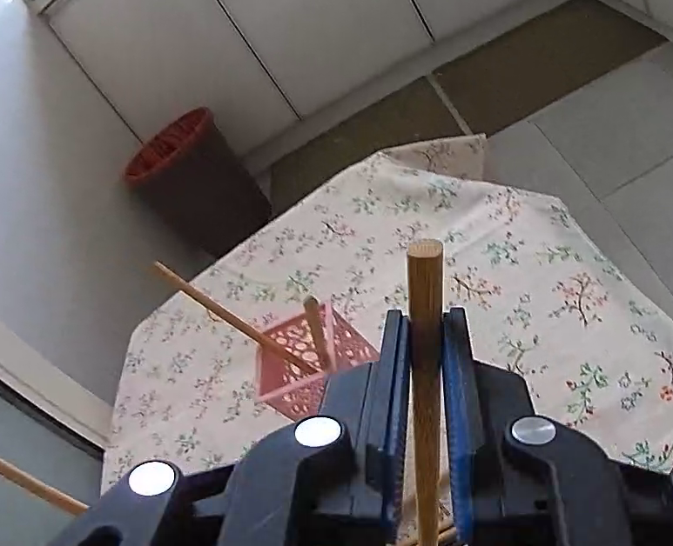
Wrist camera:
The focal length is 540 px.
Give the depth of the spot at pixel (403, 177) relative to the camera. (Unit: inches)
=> roughly 24.9 inches
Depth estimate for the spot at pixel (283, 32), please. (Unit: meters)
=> roughly 1.193 meters
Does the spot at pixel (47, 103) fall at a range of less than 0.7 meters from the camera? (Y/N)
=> N
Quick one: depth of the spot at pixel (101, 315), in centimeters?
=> roughly 94.6 centimeters
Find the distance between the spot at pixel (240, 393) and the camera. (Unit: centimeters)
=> roughly 56.9 centimeters
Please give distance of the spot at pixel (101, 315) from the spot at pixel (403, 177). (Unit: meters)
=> roughly 0.645 meters
